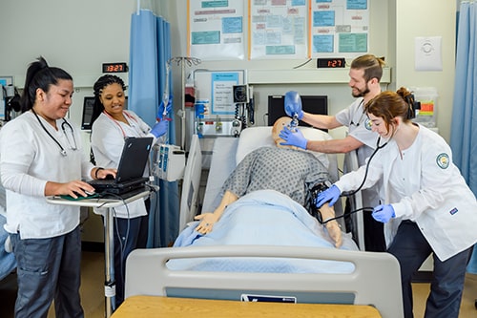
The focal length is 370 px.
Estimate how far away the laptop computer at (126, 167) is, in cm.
150.9
